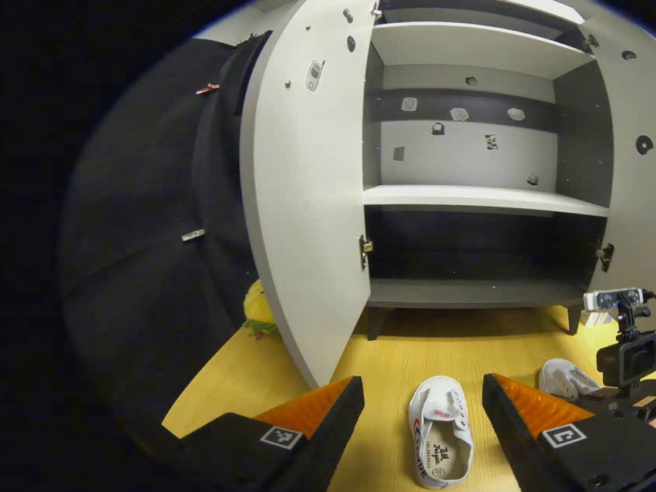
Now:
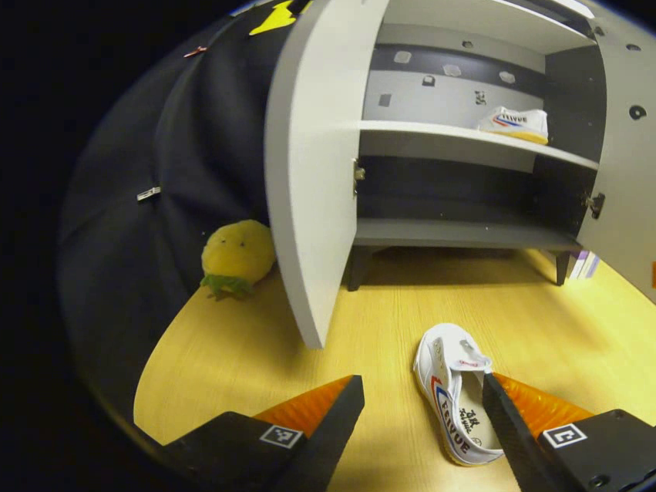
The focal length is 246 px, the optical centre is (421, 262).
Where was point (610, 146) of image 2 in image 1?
[619, 188]
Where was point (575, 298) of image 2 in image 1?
[586, 347]
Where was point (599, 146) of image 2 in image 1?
[609, 188]
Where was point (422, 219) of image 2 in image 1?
[434, 277]
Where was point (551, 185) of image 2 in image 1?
[567, 231]
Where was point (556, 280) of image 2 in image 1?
[568, 329]
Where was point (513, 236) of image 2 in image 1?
[521, 293]
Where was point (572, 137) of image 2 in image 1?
[585, 179]
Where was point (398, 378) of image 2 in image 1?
[394, 415]
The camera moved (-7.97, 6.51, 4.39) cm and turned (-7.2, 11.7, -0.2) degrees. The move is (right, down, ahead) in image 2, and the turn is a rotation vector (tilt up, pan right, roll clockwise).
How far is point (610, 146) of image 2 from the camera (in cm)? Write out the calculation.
Same point in image 1: (619, 188)
Lens distortion: too large to triangulate
Depth ≈ 31.5 cm
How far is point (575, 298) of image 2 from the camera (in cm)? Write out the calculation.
Same point in image 1: (586, 347)
Lens distortion: too large to triangulate
Depth ≈ 47.8 cm
